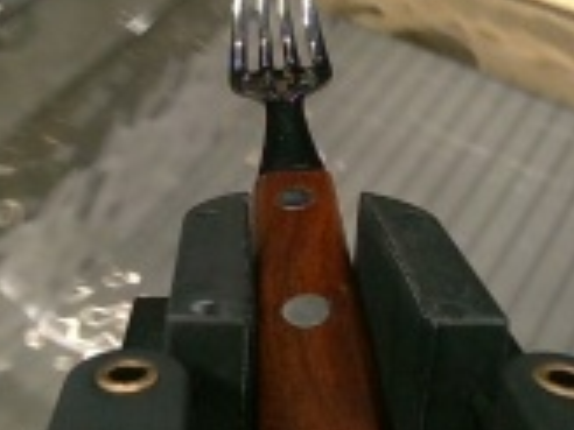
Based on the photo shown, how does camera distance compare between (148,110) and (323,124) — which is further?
(323,124)

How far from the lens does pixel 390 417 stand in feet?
0.267

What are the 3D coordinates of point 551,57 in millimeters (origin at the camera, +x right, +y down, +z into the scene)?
(102, -61, 301)

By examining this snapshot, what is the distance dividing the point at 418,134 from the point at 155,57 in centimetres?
11.2

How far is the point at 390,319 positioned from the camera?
0.279ft

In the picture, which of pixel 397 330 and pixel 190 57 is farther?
pixel 190 57

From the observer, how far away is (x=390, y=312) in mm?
85

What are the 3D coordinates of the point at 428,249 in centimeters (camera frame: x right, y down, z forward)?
(1.6, 0.4, 8.8)

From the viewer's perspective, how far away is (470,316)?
0.074 meters

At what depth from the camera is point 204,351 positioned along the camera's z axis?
0.074 metres

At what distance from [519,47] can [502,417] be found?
261 millimetres

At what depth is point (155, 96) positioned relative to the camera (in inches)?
9.50

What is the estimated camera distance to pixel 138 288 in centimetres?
24.9

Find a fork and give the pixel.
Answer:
[281,110]

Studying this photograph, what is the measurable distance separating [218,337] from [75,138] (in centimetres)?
15.4

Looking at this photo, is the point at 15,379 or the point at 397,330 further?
the point at 15,379

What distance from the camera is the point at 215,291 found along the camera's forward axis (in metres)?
0.080
